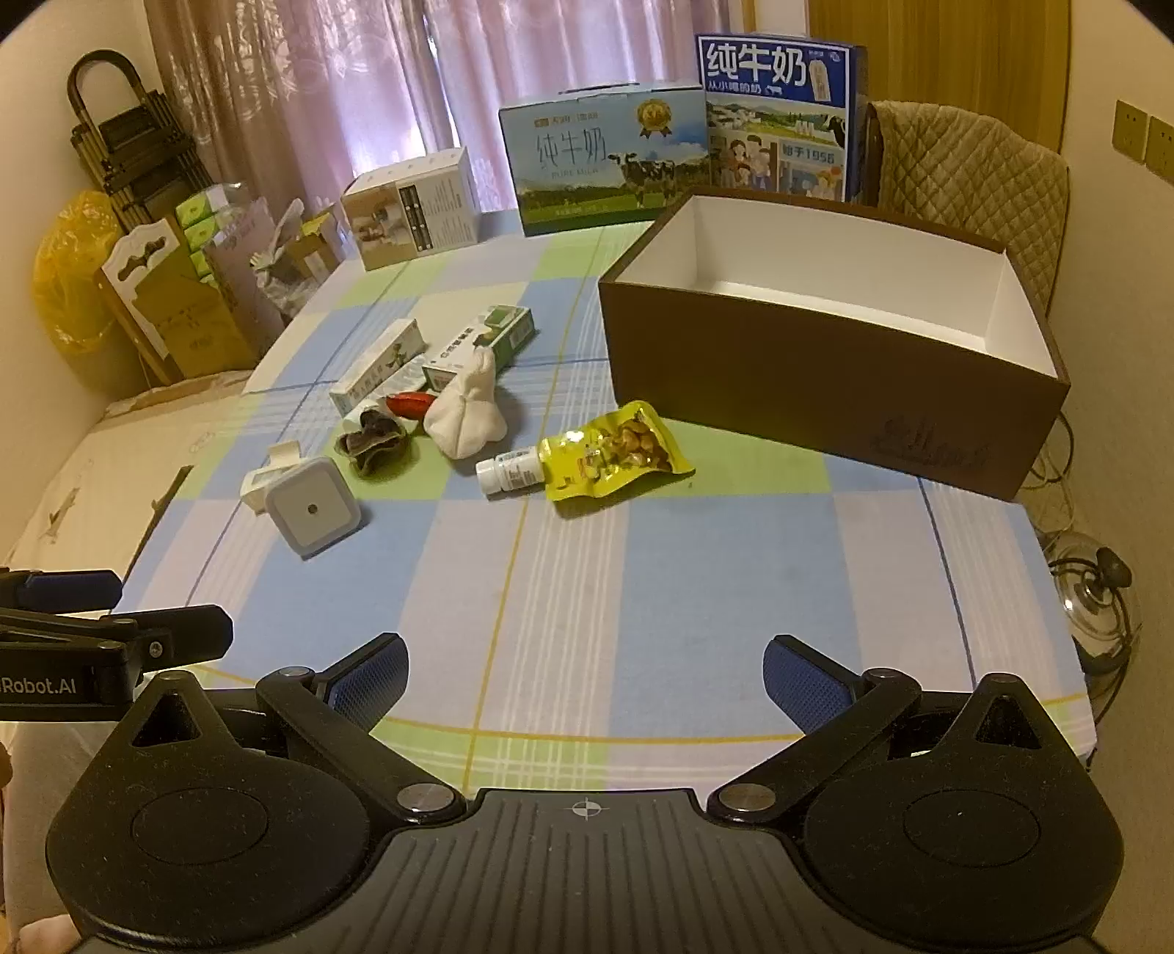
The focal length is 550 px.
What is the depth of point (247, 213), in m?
1.141
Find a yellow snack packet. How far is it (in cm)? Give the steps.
Position in the image: (625, 445)
Opposite edges: (545, 468), (671, 434)
Span in the image = sqrt((671 - 545)**2 + (468 - 434)**2) = 131 px
Real span ~ 9.9 cm
Distance from the camera = focal length * real span / span in the image = 550 * 9.9 / 131 = 41.6 cm
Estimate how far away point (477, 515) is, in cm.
40.2
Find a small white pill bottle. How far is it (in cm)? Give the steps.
Position in the image: (519, 468)
Opposite edges: (477, 480), (541, 463)
Span in the image = sqrt((541 - 477)**2 + (480 - 463)**2) = 66 px
Real span ~ 4.9 cm
Distance from the camera = focal length * real span / span in the image = 550 * 4.9 / 66 = 40.8 cm
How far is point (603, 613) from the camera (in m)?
0.335
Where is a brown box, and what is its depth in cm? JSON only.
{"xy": [858, 332], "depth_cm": 30.6}
